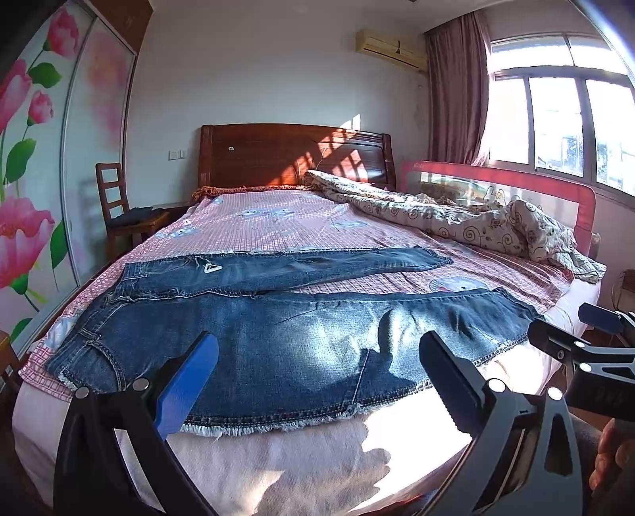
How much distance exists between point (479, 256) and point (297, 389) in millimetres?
685

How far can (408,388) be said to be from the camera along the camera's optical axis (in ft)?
0.717

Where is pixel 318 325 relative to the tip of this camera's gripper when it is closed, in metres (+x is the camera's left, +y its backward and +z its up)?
(-0.002, -0.184, -0.041)

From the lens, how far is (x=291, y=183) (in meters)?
1.996

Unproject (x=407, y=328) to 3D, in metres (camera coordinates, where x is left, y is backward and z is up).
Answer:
(-0.123, -0.310, -0.084)

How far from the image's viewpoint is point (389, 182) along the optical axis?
7.393 ft

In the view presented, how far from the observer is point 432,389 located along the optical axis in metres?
0.219

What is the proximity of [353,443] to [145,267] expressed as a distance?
488 millimetres

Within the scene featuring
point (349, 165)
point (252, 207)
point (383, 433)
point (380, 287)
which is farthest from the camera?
point (349, 165)

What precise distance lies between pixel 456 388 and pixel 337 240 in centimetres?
67.8

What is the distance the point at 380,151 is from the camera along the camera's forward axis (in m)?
2.185

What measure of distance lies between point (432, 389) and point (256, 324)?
22.7 centimetres

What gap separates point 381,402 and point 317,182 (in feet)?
5.362

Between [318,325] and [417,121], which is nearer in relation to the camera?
[318,325]

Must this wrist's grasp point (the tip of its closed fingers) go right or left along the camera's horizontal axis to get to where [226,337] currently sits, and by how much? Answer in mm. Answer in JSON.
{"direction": "left", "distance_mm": 110}

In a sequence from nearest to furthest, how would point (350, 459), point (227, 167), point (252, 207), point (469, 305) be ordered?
point (350, 459) → point (469, 305) → point (252, 207) → point (227, 167)

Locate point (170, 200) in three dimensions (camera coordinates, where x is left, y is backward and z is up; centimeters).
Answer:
(129.0, -183.0, 58.4)

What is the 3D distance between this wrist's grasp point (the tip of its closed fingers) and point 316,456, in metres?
0.122

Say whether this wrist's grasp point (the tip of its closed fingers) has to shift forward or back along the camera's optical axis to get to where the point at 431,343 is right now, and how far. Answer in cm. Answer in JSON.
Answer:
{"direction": "back", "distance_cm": 3.4}

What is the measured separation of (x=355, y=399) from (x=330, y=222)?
2.833 ft

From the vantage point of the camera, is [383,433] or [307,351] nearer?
[383,433]

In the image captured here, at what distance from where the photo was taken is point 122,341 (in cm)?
22.1

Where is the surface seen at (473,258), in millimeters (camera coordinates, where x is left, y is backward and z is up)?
(-460, -615, 23)

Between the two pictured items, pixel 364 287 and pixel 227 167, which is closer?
pixel 364 287

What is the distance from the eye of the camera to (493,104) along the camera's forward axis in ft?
4.547

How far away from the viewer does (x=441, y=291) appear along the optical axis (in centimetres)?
40.4

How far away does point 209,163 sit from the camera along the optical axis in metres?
1.741
